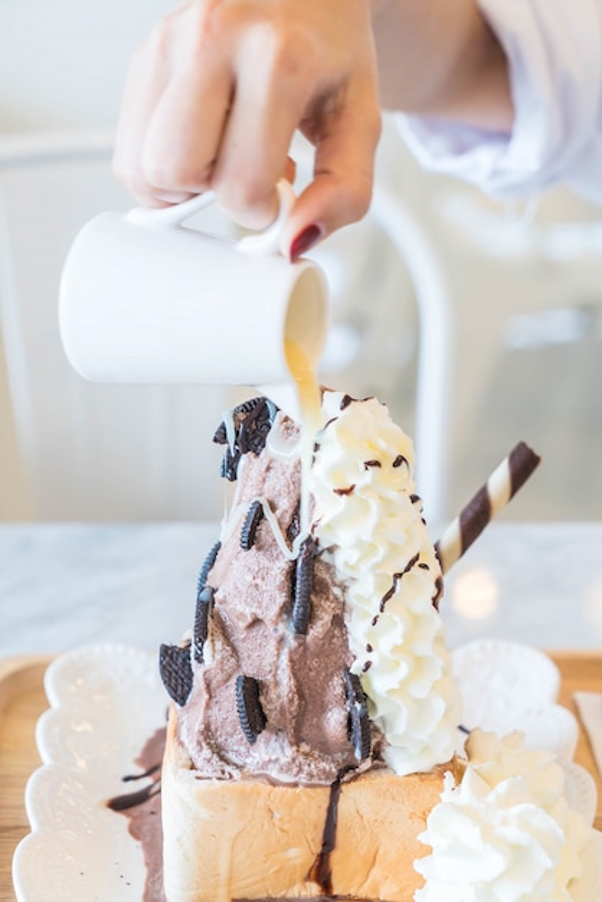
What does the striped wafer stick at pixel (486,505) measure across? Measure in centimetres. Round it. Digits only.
1
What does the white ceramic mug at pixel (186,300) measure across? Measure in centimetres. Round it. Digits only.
5
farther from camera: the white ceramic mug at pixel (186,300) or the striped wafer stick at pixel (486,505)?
striped wafer stick
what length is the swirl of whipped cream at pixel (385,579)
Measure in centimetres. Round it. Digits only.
12
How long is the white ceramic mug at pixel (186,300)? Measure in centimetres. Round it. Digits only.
7
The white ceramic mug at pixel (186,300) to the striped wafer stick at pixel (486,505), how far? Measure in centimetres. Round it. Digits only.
17
